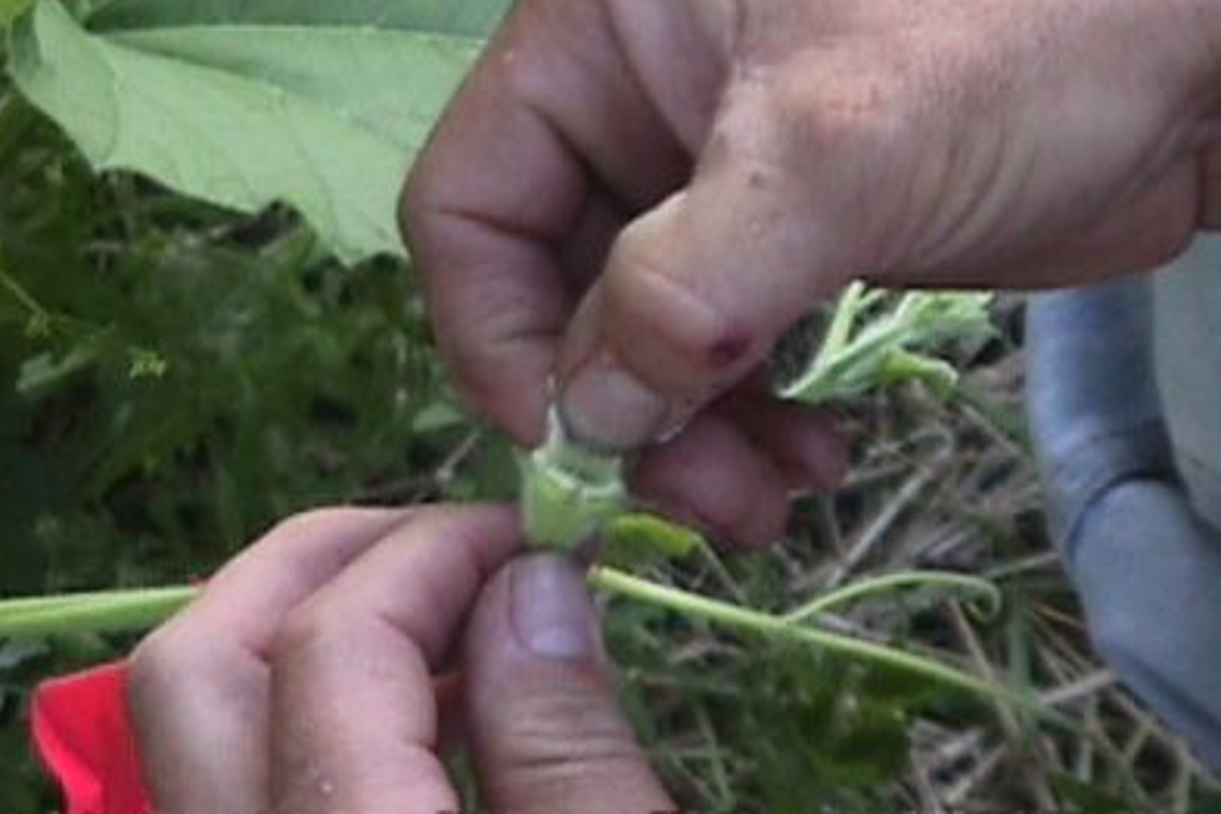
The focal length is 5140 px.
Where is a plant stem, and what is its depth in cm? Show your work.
Location: (809, 635)
Edge pixels: (591, 573), (1051, 716)
Apparent span = √((1051 - 591)² + (716 - 573)²) = 482 px
True span ≈ 7.8 cm
Depth = focal length · true span / apparent span = 5140 · 7.8 / 482 = 83.2 cm
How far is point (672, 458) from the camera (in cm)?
68.7
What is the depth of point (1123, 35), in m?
0.663
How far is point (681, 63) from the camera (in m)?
0.670
